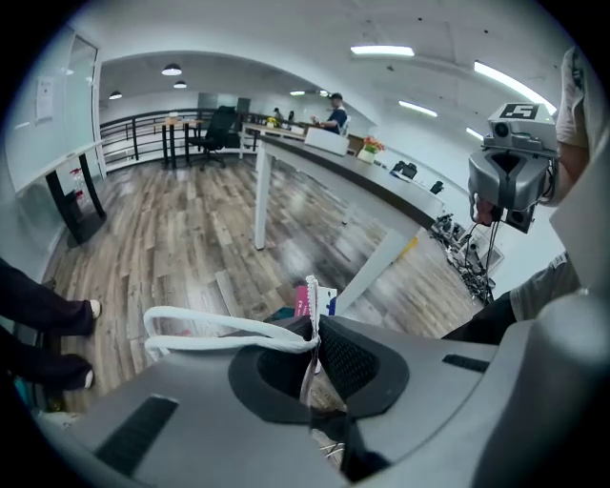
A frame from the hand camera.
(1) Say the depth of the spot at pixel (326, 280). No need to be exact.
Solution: I'd say 1.08 meters.
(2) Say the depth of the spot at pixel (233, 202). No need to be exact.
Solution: I'd say 1.47 meters.
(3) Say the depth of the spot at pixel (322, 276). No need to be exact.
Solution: I'd say 1.09 meters.
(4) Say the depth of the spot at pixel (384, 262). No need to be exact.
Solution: I'd say 0.36 meters.
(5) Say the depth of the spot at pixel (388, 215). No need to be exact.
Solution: I'd say 0.31 meters.
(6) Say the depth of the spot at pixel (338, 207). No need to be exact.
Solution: I'd say 2.12 meters.
